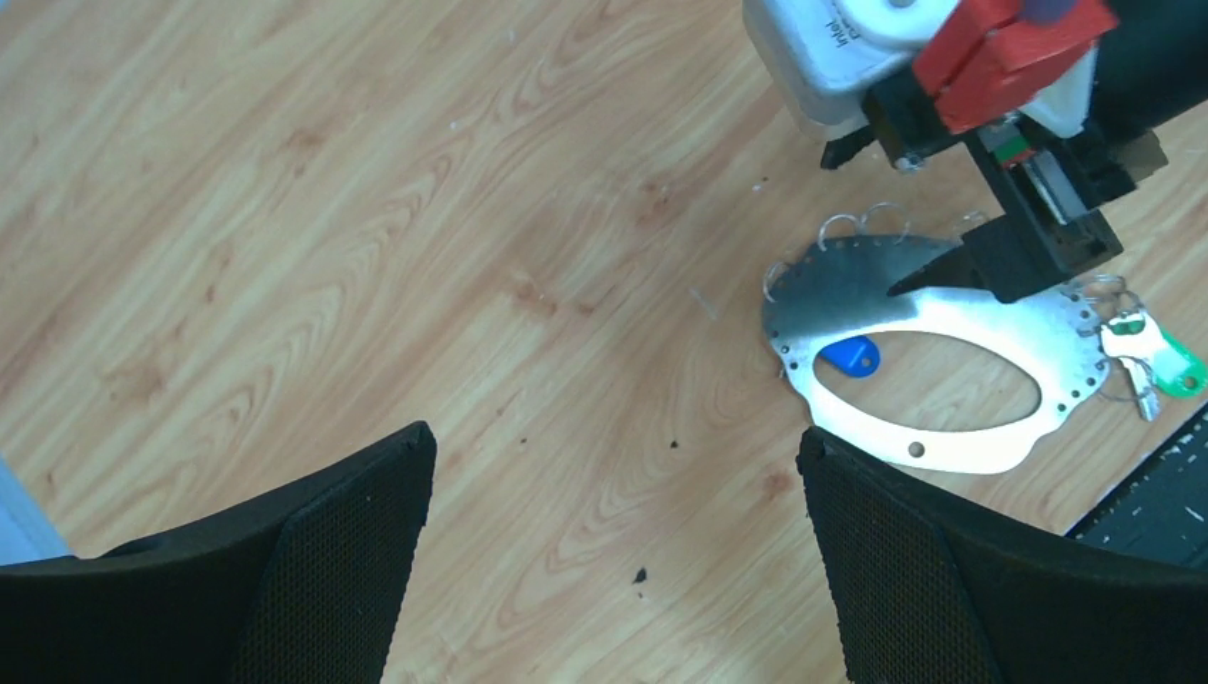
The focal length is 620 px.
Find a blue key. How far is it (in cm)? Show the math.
Position in the image: (854, 355)
Endpoints: (822, 356), (879, 356)
Apparent span = 879 − 822 = 57 px
True span ≈ 3.0 cm
Depth = focal length × true span / apparent span = 620 × 3.0 / 57 = 32.6 cm
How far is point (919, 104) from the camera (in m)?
0.118
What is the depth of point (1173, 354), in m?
0.302
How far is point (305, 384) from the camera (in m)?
0.371
